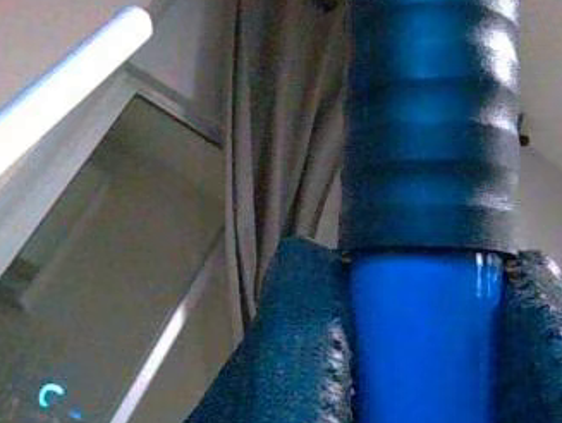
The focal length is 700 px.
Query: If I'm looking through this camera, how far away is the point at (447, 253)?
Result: Roughly 8.4 cm
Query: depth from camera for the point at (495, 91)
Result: Roughly 8.6 cm
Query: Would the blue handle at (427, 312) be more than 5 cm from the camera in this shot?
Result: Yes
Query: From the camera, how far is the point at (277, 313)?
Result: Roughly 7.0 cm
